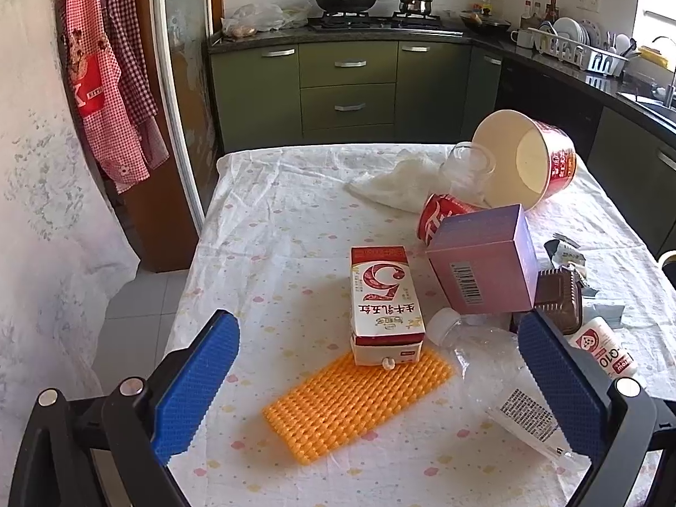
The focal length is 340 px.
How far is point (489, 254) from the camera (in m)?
0.25
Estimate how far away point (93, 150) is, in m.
0.75
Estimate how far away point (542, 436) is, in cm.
18.0
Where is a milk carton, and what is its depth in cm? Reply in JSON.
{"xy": [385, 304], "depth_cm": 26.1}
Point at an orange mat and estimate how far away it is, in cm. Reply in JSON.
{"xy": [354, 404], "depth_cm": 21.7}
